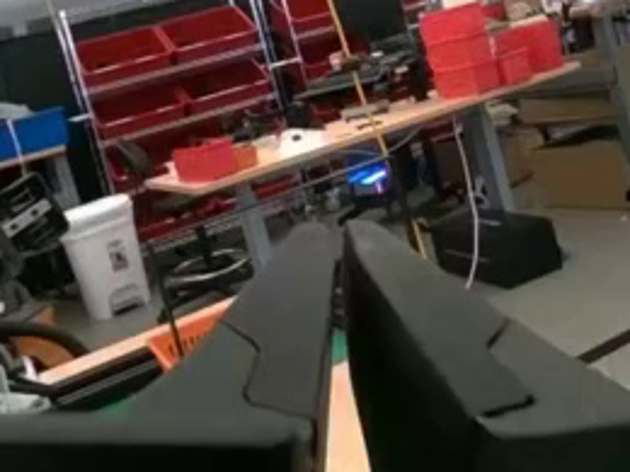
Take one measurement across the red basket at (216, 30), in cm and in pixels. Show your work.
True span ≈ 50.2 cm
Edge pixels: (172, 43), (251, 22)
Apparent span = √((251 − 172)² + (43 − 22)²) = 82 px
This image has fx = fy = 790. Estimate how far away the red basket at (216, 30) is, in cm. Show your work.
Distance = focal length × true span / apparent span = 790 × 50.2 / 82 = 483.6 cm
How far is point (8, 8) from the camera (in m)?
4.868
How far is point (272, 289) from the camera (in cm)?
8.2
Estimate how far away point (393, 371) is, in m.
0.080
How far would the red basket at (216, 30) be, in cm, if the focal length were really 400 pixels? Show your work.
Distance = focal length × true span / apparent span = 400 × 50.2 / 82 = 244.9 cm
